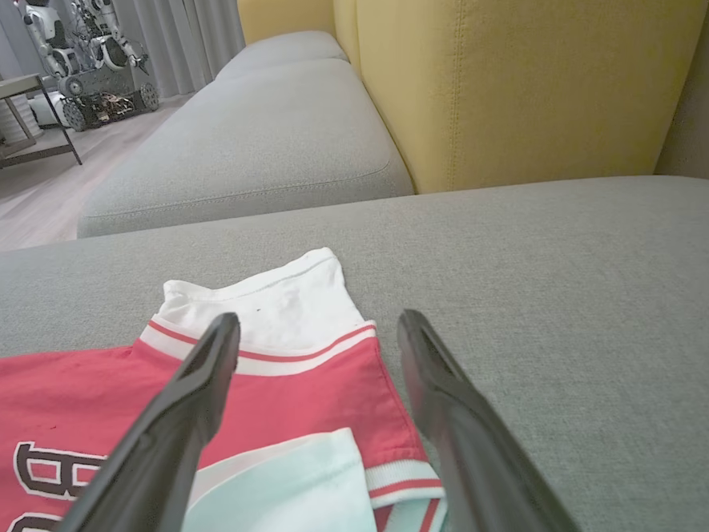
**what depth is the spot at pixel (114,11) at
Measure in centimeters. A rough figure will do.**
Around 277 centimetres

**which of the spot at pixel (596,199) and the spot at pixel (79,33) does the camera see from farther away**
The spot at pixel (79,33)

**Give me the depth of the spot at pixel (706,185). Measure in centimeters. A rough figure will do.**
Around 42 centimetres

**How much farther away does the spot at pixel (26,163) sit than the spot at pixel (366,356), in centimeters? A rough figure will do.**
Around 203 centimetres

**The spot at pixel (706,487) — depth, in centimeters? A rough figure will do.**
Around 17 centimetres

